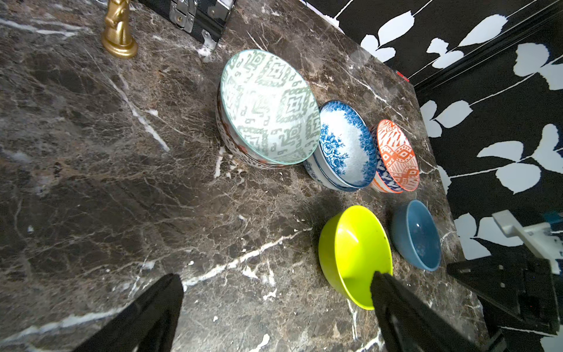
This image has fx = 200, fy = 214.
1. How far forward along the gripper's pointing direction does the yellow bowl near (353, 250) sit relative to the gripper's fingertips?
Approximately 146 millimetres
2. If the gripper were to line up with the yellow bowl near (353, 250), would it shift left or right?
Right
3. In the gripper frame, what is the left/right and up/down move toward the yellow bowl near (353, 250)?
113 millimetres right / 140 millimetres down
